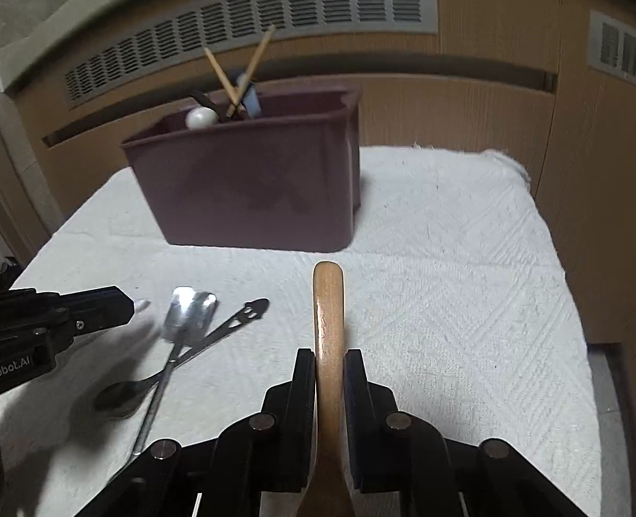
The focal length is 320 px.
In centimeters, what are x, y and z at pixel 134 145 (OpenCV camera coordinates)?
(-14.4, -9.0, 21.2)

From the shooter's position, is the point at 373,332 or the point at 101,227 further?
the point at 101,227

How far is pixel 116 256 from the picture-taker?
0.281 metres

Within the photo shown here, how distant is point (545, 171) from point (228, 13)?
0.450m

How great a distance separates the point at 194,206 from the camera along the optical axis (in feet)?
0.795

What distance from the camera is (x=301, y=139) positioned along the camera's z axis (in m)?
0.186

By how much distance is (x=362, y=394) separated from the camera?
0.296 ft

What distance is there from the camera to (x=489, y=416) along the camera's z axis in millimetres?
133

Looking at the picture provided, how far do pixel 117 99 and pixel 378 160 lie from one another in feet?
1.353

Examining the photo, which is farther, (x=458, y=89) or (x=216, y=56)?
(x=216, y=56)

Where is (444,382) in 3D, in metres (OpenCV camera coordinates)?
(0.068, 0.066, 0.154)

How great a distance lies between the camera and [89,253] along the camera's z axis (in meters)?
0.295

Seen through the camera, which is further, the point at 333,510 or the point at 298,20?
the point at 298,20

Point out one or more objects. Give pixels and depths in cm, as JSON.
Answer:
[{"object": "metal utensils", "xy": [189, 319], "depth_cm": 21.0}, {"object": "bin", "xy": [252, 183], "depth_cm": 21.6}, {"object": "wooden spoon", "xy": [328, 392], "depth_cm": 11.6}]

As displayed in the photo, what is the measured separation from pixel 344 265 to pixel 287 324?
2.43 inches

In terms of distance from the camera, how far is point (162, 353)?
190 mm

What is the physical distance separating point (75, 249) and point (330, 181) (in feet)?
1.053

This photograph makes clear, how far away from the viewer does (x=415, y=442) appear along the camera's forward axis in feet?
0.215
